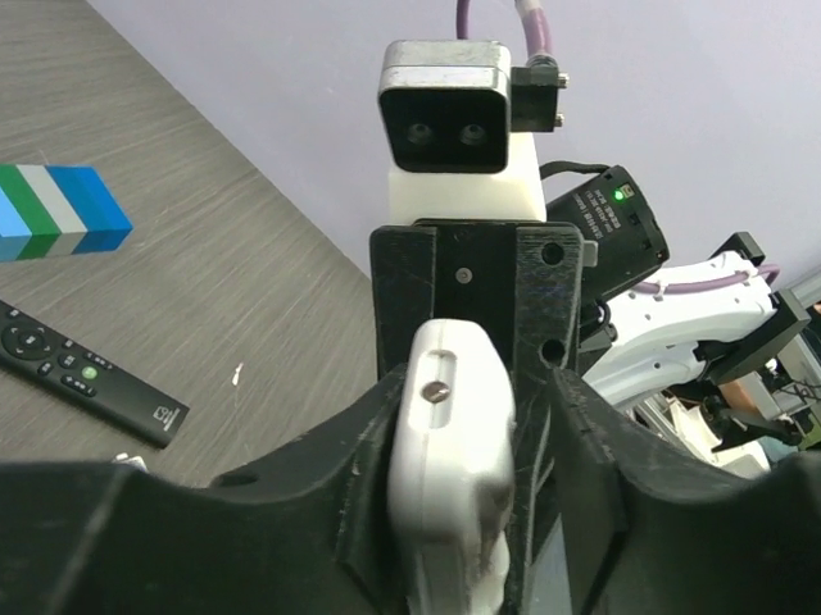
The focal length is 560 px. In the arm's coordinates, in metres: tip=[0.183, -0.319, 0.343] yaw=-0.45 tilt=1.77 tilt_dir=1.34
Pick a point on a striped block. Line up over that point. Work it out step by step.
Striped block: at (31, 210)
Going straight down, the gripper lands: below the image
Error right in the image ≈ -0.188 m
Error up in the image ≈ 0.260 m
Image right, in the arm's axes = (cos(yaw), sin(yaw)) = (cos(-0.45), sin(-0.45)) = (0.900, -0.435)
Image up, in the arm's axes = (-sin(yaw), cos(yaw)) = (0.435, 0.900)
Move = error right * image right + error up * image up = -0.188 * (0.900, -0.435) + 0.260 * (0.435, 0.900) = (-0.056, 0.316) m
New position = tip + move = (0.183, -0.319) + (-0.056, 0.316) = (0.127, -0.003) m
Distance to move = sqrt((-0.056)^2 + 0.316^2) = 0.321 m
Lined up to begin with (within 0.02 m)? 0.321 >= 0.02, so no
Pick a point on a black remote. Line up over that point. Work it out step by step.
Black remote: at (4, 336)
Going straight down, the gripper lands: below the image
Error right in the image ≈ -0.137 m
Error up in the image ≈ 0.175 m
Image right, in the arm's axes = (cos(yaw), sin(yaw)) = (cos(-0.45), sin(-0.45)) = (0.900, -0.435)
Image up, in the arm's axes = (-sin(yaw), cos(yaw)) = (0.435, 0.900)
Move = error right * image right + error up * image up = -0.137 * (0.900, -0.435) + 0.175 * (0.435, 0.900) = (-0.047, 0.217) m
New position = tip + move = (0.183, -0.319) + (-0.047, 0.217) = (0.136, -0.102) m
Distance to move = sqrt((-0.047)^2 + 0.217^2) = 0.222 m
Lined up to begin with (within 0.02 m)? 0.222 >= 0.02, so no
